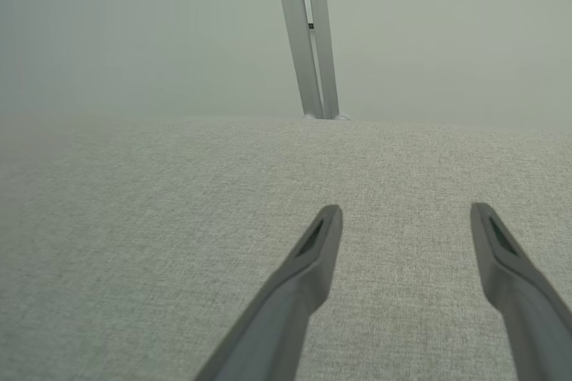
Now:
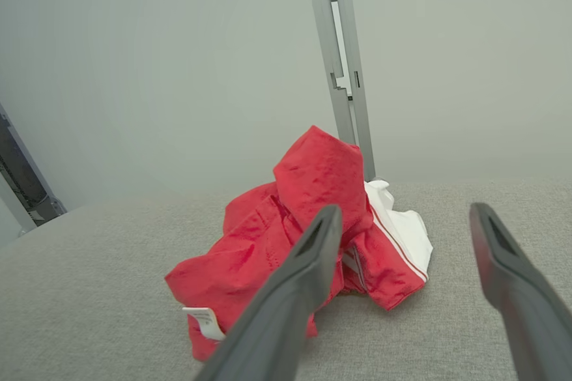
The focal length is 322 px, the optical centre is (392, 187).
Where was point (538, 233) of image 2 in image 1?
[543, 214]
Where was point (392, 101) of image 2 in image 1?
[363, 15]
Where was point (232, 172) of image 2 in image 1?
[162, 95]
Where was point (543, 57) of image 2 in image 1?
out of view
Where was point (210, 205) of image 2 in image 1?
[81, 133]
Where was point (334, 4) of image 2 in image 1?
out of view
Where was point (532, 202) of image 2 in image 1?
[535, 164]
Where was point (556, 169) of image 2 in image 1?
[556, 123]
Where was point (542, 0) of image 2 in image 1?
out of view
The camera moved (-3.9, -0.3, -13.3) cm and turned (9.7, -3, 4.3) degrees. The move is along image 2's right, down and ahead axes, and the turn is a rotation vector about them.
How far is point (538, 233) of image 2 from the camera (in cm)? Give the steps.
Same point in image 1: (543, 214)
Lens distortion: small
Without the rotation = (543, 214) rotated by (-9.7, 3, -4.3) degrees = (572, 259)
Shift in x = 572 − 538 = 34 px
Pixels from centre = 572 − 392 = 180 px
Depth = (focal length × move right − pixels from centre × move ahead) ÷ shift = (322 × (-3.9) − 180 × (-13.3)) ÷ 34 = (-1255.8 − (-2394)) ÷ 34 = 1138.2 ÷ 34 = 33.5 cm
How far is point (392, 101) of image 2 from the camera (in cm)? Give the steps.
Same point in image 1: (363, 15)
Lens distortion: small
Without the rotation = (363, 15) rotated by (-9.7, 3, -4.3) degrees = (371, 82)
Shift in x = 371 − 392 = -21 px
Pixels from centre = 371 − 392 = -21 px
Depth = (focal length × move right − pixels from centre × move ahead) ÷ shift = (322 × (-3.9) − (-21) × (-13.3)) ÷ (-21) = (-1255.8 − 279.3) ÷ (-21) = -1535.1 ÷ (-21) = 73.1 cm
